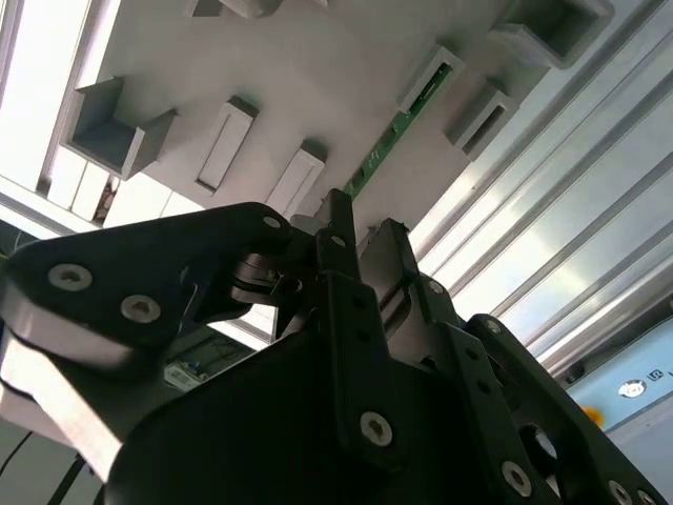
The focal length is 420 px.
1. Between pixel (261, 334) and pixel (539, 45), how far is it (inches)?
10.6
2. For this image, is pixel (511, 390) less than 8 inches away from the camera?
yes
3. Pixel (434, 240) is it farther from camera than pixel (128, 479)?
yes
4. If I'm looking through this camera, how far away is pixel (261, 334) (inches)?
13.3
5. So how far away from us is pixel (539, 45) in this picture (inches)?
7.1
6. Distance of pixel (434, 240) relative to pixel (511, 390) (inches)?
7.2
7. Checking: how far is pixel (657, 132) from my camera right now (inches)?
9.4
8. How far away does pixel (568, 140) sit from the point where this was shot (inches)?
9.6
